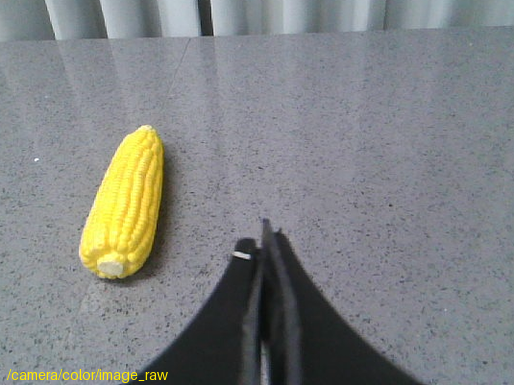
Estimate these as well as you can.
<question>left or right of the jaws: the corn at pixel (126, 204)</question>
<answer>Left.</answer>
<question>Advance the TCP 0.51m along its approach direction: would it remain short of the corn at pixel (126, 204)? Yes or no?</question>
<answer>No.</answer>
